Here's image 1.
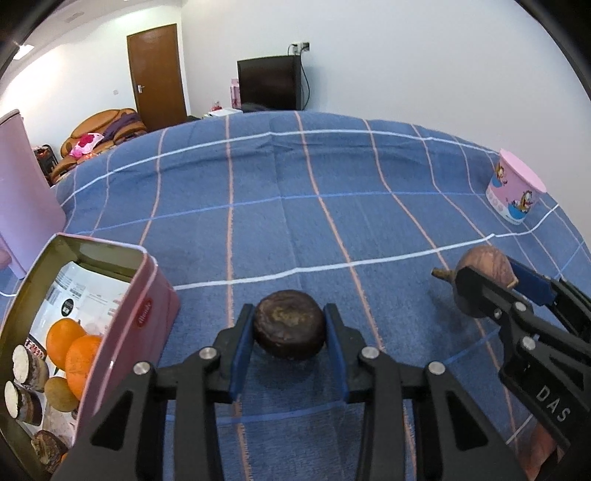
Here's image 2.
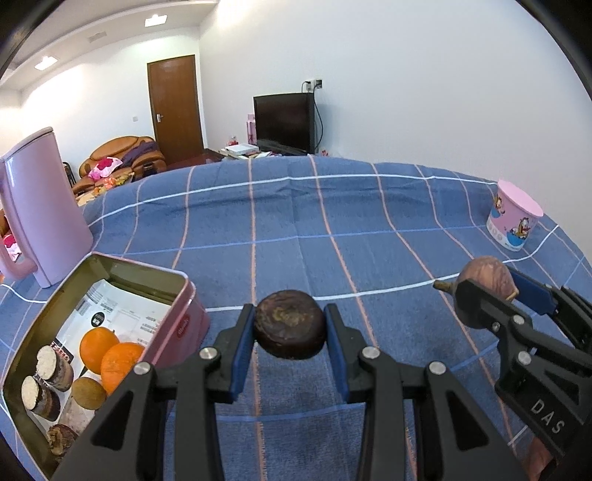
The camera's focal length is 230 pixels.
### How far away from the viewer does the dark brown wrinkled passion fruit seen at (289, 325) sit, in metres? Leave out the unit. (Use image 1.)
0.100

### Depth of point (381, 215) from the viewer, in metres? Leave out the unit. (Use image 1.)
0.208

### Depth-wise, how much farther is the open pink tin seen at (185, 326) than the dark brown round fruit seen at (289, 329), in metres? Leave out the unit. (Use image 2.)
0.036

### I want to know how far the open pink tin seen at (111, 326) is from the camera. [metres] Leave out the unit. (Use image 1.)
0.078

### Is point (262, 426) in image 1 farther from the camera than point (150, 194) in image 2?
No

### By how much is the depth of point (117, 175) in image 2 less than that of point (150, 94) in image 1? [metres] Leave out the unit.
0.461

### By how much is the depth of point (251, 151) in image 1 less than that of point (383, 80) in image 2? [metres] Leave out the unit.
0.657

